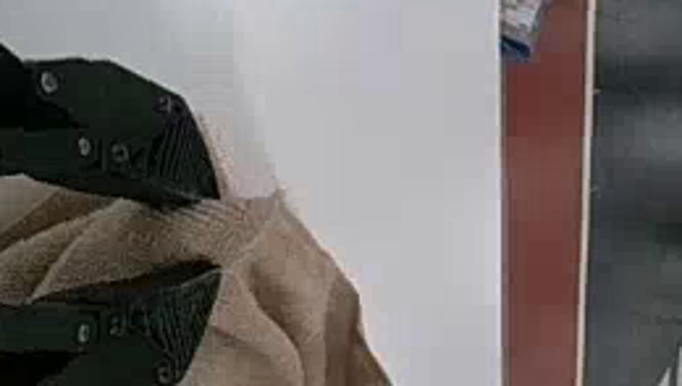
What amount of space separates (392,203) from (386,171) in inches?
0.93

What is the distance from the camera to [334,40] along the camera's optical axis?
35.3 centimetres

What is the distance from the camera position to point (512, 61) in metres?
2.198

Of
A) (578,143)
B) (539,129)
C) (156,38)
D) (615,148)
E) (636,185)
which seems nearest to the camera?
(156,38)

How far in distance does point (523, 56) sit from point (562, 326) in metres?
1.483

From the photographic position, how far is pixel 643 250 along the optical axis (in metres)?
3.891

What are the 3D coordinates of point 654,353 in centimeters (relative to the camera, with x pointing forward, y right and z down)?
(437.1, 261.8, 133.1)

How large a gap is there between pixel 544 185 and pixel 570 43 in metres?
0.688

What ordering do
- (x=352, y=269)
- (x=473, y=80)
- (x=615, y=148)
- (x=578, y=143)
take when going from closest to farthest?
1. (x=352, y=269)
2. (x=473, y=80)
3. (x=578, y=143)
4. (x=615, y=148)

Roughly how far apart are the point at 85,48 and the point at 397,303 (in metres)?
0.259

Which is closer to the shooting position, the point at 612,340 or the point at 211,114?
the point at 211,114

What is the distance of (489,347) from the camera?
52.4 centimetres

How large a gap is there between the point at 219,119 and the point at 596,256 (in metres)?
3.235

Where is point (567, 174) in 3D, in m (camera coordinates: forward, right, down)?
(2.690, 1.114, -0.094)

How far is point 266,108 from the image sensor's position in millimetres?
320

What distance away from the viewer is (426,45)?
0.420 metres

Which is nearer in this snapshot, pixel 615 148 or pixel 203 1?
pixel 203 1

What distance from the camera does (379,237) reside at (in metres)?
0.395

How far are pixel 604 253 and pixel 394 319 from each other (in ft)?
10.536

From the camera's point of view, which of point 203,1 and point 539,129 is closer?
point 203,1

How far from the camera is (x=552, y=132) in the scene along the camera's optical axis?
2.529m

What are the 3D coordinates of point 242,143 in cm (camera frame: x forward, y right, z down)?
(31.0, -5.0, -2.6)

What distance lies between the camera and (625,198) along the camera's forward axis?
11.257ft
